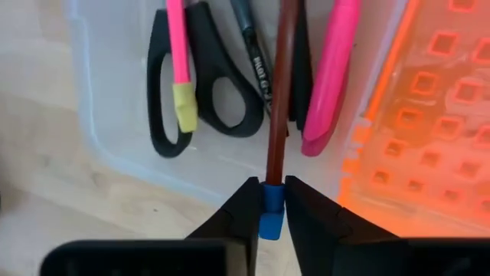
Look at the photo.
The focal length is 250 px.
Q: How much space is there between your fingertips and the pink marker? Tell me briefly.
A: Looks like 2.1 inches.
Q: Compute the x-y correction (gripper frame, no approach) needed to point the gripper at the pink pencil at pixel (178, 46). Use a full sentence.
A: It's 1.7 inches left and 2.3 inches up in the gripper's frame.
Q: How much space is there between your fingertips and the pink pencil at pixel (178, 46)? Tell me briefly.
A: Looks like 3.1 inches.
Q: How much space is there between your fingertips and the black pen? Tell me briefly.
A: Looks like 2.3 inches.
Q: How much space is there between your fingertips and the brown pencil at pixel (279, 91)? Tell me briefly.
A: Looks like 1.6 inches.
